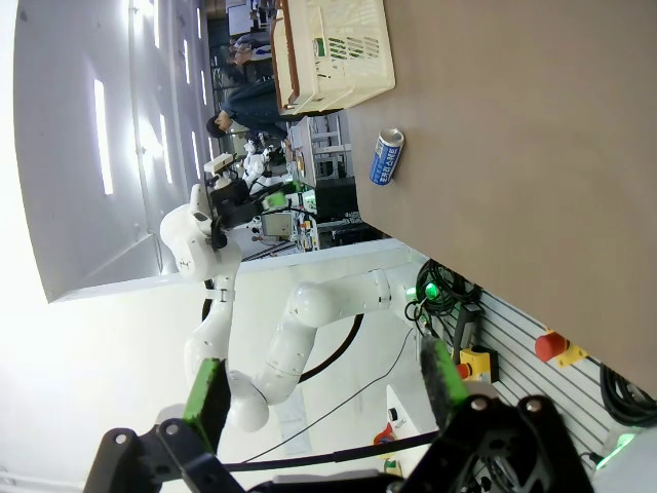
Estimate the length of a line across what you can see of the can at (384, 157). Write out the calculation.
Physical size ≈ 12.9 cm
Endpoints: (376, 184), (395, 128)
Size in pixels = √((395 - 376)² + (184 - 128)²) = 59 px
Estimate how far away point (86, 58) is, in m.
2.35
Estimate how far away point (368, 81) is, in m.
0.67
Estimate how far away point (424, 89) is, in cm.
57.5
